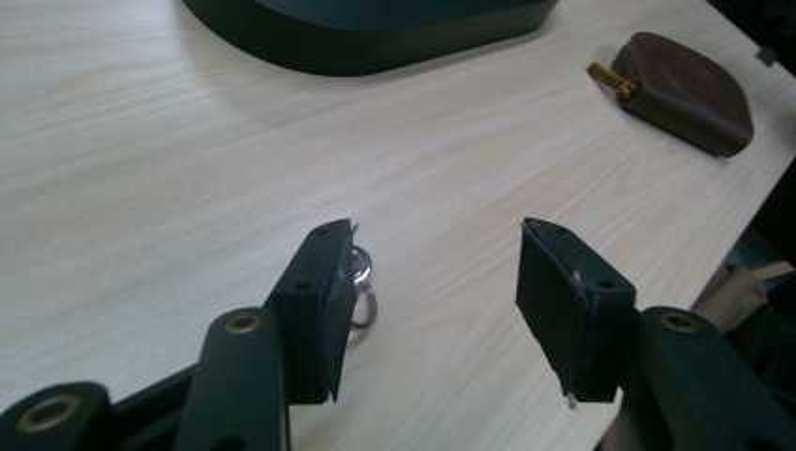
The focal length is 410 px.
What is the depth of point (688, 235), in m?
0.254
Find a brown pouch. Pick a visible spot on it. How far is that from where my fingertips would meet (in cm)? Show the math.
Where the fingertips would meet: at (432, 252), depth ≈ 11.4 cm
Brown pouch: at (674, 89), depth ≈ 28.7 cm
Forward = object depth - fingertip depth = 28.7 - 11.4 = 17.3 cm
Right of the fingertips ≈ 18.7 cm
Down from the fingertips ≈ -10.5 cm
Distance = √(forward² + right² + down²) = √(17.3² + 18.7² + (-10.5)²) = 27.6 cm
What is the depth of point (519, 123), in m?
0.251
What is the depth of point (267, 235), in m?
0.161
